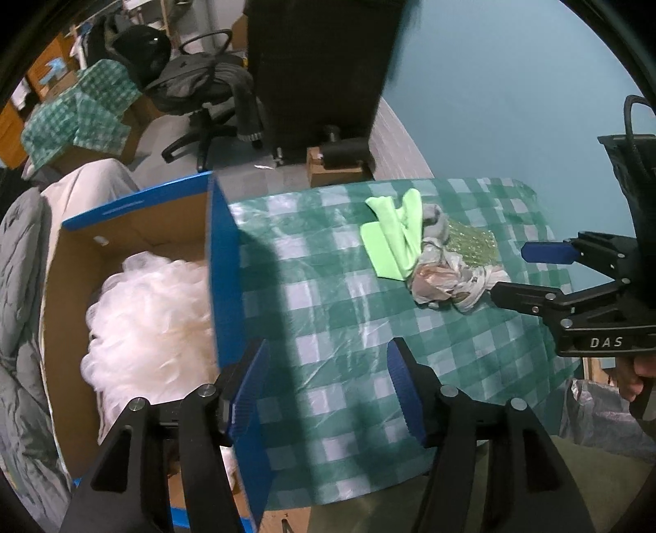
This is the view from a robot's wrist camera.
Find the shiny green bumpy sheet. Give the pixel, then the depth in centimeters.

<471, 244>, 30.7 centimetres

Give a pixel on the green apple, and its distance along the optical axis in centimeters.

No green apple in view, so I can't say.

